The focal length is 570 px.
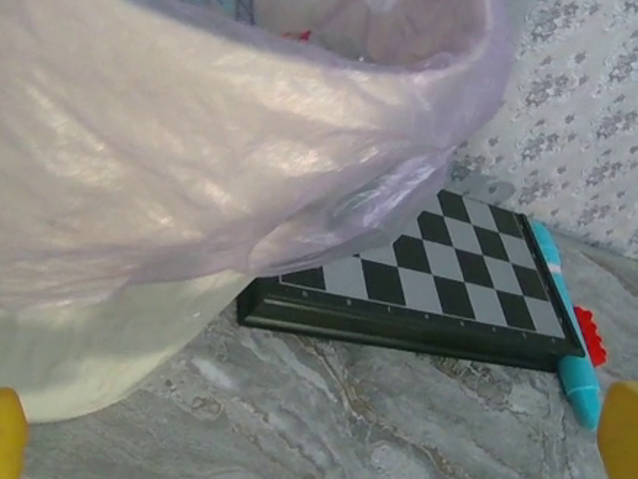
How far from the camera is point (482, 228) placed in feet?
2.032

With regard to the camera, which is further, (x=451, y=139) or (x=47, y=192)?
(x=451, y=139)

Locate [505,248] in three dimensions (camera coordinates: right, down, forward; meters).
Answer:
(0.199, 0.009, 0.620)

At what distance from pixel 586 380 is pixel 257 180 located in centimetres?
54.2

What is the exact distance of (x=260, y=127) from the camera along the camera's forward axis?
129 mm

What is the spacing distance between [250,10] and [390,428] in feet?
1.092

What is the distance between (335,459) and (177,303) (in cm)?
24.2

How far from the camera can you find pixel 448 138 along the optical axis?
0.524 ft

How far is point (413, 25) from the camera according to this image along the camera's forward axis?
0.881ft

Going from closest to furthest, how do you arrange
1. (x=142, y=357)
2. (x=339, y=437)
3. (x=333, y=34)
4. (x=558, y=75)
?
(x=142, y=357), (x=333, y=34), (x=339, y=437), (x=558, y=75)

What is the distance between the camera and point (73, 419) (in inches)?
13.66

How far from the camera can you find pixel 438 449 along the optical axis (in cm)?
47.6

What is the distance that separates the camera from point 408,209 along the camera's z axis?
220 mm

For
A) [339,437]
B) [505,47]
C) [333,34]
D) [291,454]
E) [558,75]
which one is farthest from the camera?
[558,75]

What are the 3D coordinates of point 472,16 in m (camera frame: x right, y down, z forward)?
(0.060, -0.087, 0.221)

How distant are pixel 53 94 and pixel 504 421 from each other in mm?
509

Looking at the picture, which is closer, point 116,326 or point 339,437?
point 116,326

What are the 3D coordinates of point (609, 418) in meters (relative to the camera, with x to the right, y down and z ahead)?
(0.046, 0.028, 0.093)

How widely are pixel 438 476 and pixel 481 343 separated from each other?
12.6cm

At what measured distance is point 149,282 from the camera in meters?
0.196

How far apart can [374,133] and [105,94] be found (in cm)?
6.2

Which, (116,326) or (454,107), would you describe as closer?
(454,107)

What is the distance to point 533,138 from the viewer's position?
66.9 cm
